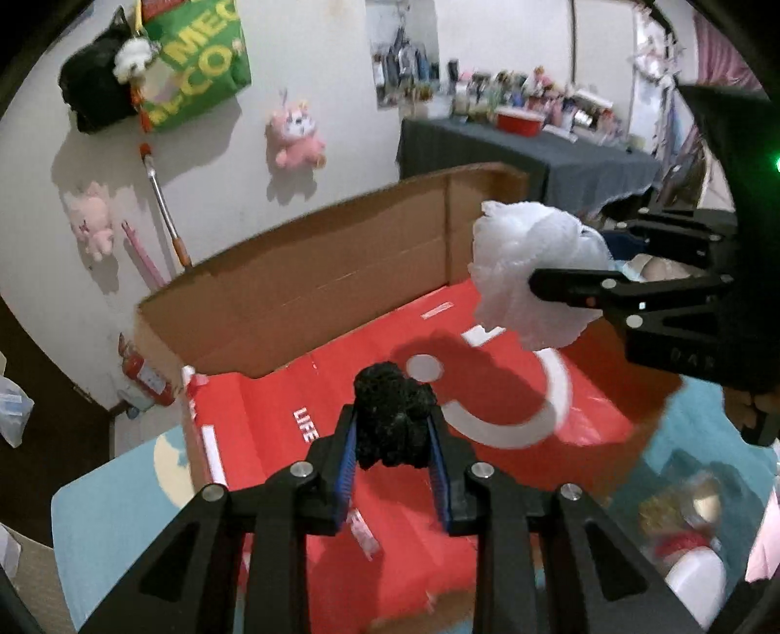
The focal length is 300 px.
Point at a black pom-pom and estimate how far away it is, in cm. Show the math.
Location: (394, 406)
Edge pixels: (356, 416), (429, 414)
Size in pixels = √((429 − 356)² + (416 − 414)²) = 73 px
Real size ≈ 2.7 cm
Depth = focal length × real size ÷ size in pixels = 300 × 2.7 ÷ 73 = 11.1 cm
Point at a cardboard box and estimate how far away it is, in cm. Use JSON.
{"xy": [291, 289], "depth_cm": 24.1}
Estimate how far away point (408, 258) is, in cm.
28.5
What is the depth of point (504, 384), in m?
0.241
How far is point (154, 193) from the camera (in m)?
0.658
